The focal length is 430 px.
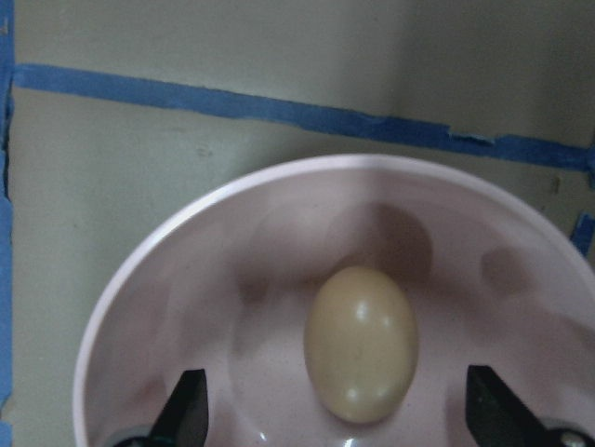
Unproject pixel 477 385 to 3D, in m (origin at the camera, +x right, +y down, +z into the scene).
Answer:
(0.056, 0.051, 0.137)

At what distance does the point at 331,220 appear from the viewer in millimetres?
151

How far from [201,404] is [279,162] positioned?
0.092 meters

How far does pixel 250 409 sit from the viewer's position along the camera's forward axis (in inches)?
6.88

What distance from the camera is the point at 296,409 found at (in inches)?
7.00

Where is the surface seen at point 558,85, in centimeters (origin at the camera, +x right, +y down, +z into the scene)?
(9.8, -5.3, 16.4)

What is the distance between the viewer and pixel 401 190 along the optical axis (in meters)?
0.119

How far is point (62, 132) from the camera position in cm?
16.9

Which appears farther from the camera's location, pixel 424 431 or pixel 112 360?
pixel 424 431

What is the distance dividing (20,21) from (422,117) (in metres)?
0.156

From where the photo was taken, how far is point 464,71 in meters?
0.163

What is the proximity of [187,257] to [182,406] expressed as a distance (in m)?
0.043

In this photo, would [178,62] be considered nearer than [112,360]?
No

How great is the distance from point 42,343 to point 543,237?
19.9cm

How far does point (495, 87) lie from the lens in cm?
16.4

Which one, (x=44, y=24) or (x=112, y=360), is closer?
(x=112, y=360)

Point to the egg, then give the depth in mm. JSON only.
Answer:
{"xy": [362, 345], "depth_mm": 146}

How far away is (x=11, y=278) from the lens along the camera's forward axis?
0.601ft
